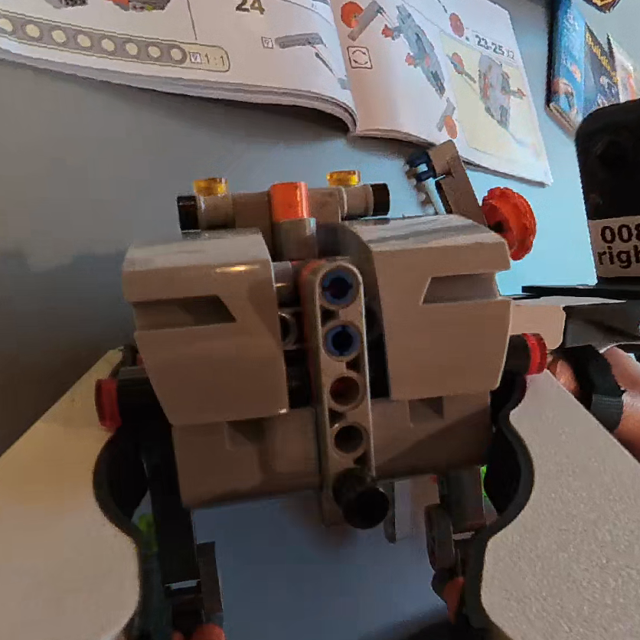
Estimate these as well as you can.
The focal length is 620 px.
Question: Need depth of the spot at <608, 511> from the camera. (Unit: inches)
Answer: 3 in

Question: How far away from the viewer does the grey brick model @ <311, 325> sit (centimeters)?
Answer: 10 cm

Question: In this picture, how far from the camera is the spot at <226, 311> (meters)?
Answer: 0.10 m

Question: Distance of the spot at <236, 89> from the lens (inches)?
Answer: 10 in

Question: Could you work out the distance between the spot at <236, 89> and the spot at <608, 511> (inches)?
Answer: 9 in

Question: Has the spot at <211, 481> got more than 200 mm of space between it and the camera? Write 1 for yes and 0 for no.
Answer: 0

